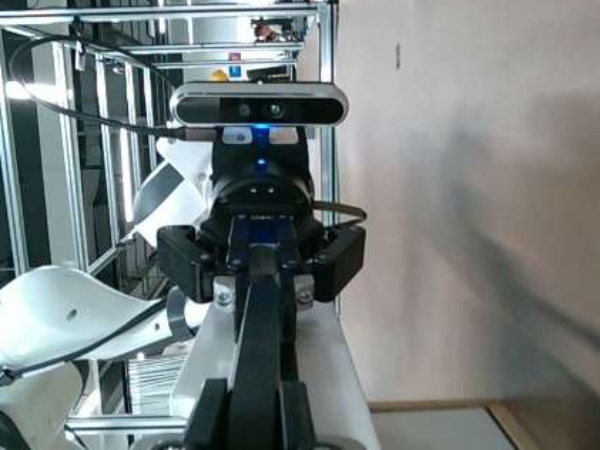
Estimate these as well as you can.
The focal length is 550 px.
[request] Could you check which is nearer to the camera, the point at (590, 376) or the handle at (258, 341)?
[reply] handle at (258, 341)
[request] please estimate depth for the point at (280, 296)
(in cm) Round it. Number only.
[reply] 21
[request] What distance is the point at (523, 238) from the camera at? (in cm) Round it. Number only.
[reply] 34
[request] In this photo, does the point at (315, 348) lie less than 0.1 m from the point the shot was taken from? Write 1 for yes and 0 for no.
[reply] 0
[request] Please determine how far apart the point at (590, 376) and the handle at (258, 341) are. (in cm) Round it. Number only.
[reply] 18
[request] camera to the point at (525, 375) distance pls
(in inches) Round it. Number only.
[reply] 13
